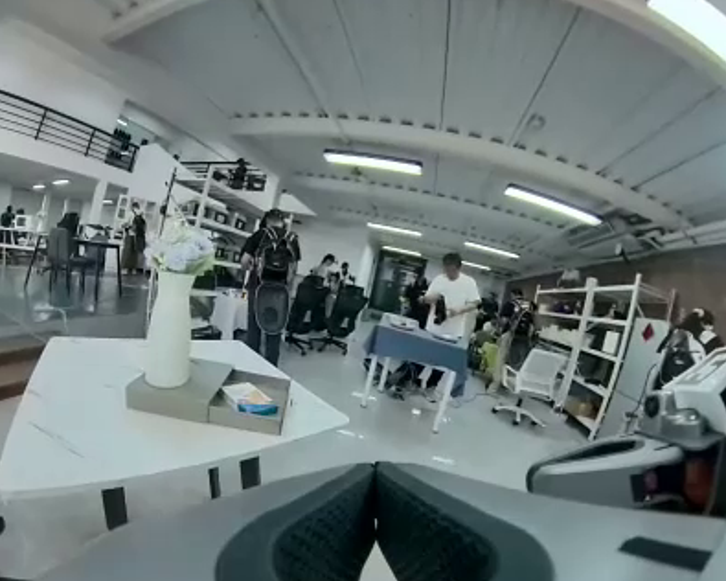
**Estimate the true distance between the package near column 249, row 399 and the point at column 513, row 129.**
~10.0 ft.

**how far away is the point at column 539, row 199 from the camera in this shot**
~9.1 ft.

